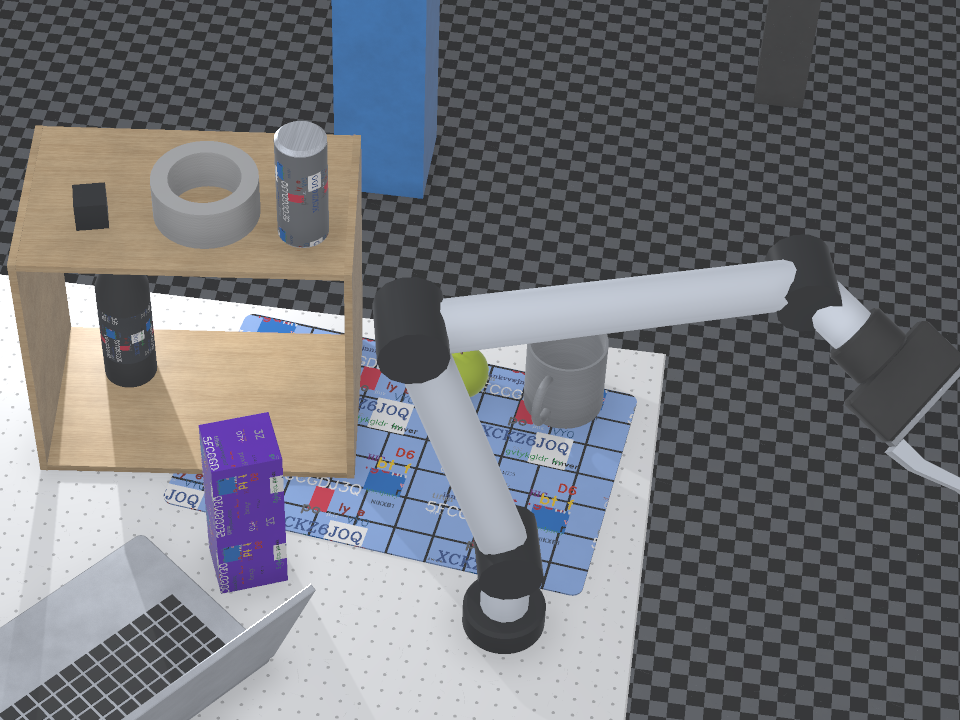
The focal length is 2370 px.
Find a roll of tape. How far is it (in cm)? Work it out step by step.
Location: (210, 216)
Opposite edges: (151, 197), (259, 192)
Size in pixels = √((259 − 151)² + (197 − 192)²) = 108 px
Real size ≈ 11.0 cm
Depth = focal length × real size / size in pixels = 2370 × 11.0 / 108 = 241.4 cm
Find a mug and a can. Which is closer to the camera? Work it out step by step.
Mug: pixel (565, 380), depth ≈ 264.4 cm
Can: pixel (301, 184), depth ≈ 236.1 cm
Compare the depths: 236.1 < 264.4
Answer: can
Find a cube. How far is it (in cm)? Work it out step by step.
Location: (90, 206)
Opposite edges: (88, 184), (92, 229)
Size in pixels = √((92 − 88)² + (229 − 184)²) = 45 px
Real size ≈ 4.6 cm
Depth = focal length × real size / size in pixels = 2370 × 4.6 / 45 = 242.3 cm
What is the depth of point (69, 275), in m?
3.932
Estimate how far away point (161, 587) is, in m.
2.522
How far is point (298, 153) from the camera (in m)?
2.333
